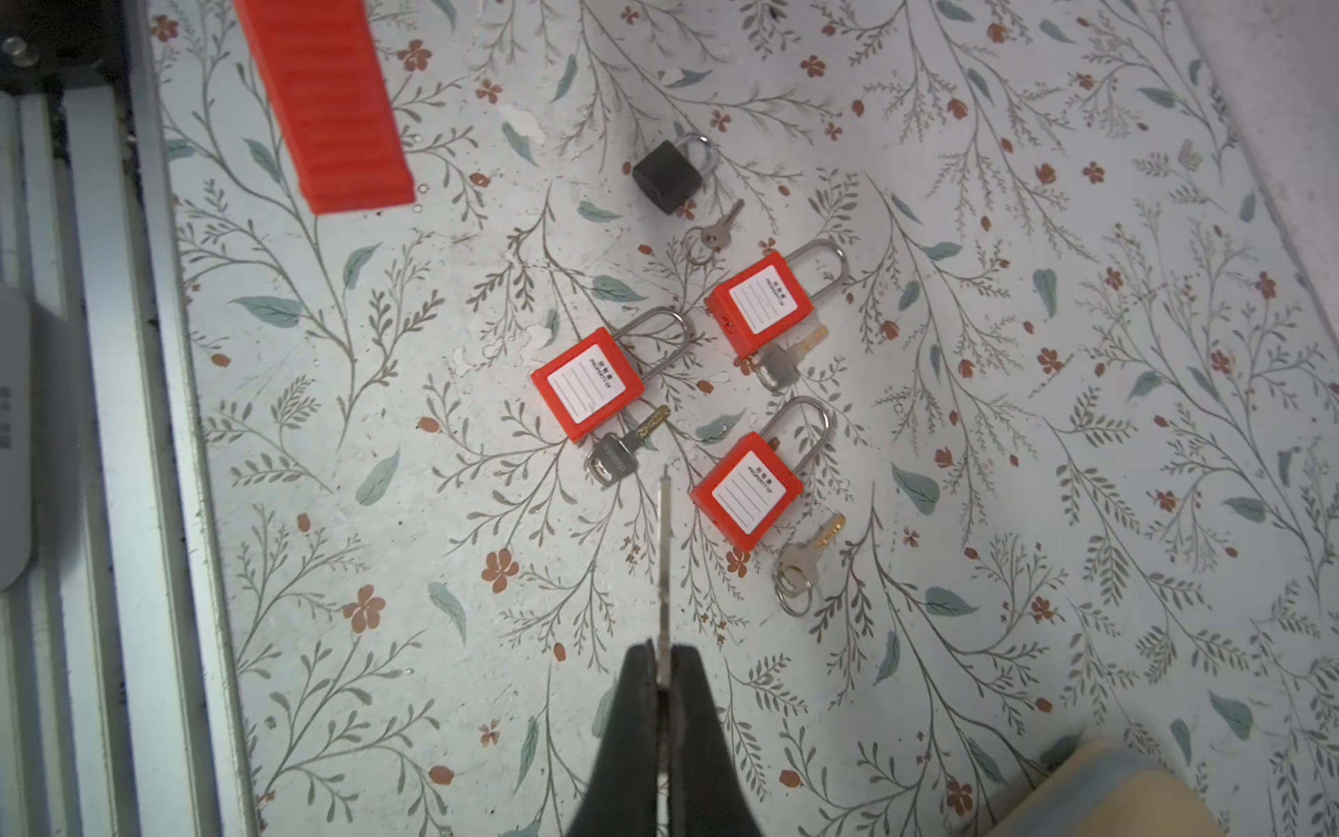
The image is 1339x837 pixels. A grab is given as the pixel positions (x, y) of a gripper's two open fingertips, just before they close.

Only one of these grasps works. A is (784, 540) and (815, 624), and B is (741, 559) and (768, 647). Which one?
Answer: A

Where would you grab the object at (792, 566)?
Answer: [[750, 598], [842, 552]]

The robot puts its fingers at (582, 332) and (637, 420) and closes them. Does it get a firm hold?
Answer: Yes

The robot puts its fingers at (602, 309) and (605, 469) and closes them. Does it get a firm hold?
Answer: Yes

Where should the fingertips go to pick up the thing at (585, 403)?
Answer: [[536, 428], [640, 354]]

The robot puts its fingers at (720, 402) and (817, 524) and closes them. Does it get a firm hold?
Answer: Yes

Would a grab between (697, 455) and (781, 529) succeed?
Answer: Yes

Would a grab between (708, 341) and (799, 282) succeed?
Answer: Yes

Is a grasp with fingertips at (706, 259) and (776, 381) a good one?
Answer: Yes

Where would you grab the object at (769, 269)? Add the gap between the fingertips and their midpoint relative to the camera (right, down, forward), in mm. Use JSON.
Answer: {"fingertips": [[719, 256], [784, 372]], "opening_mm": 74, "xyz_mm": [50, -49, 271]}

